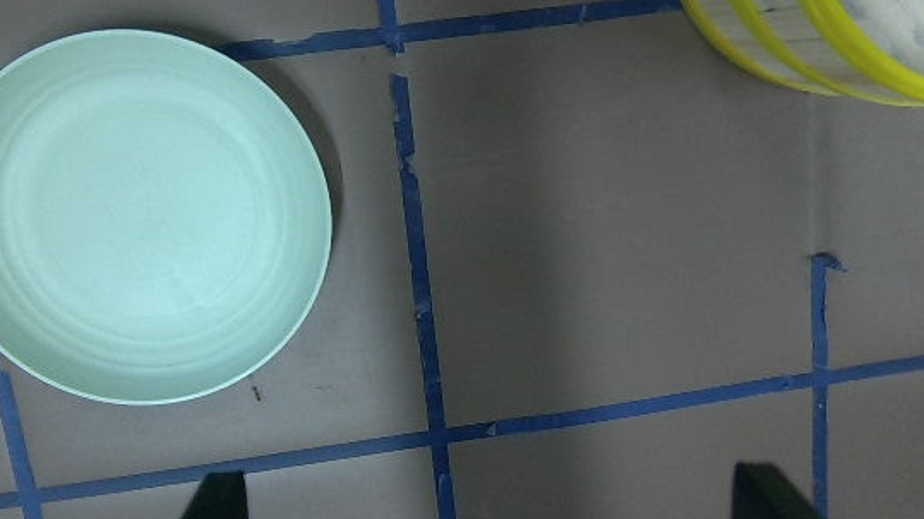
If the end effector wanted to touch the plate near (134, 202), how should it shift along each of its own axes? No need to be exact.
I'd say 171 mm left, 29 mm up and 281 mm forward.
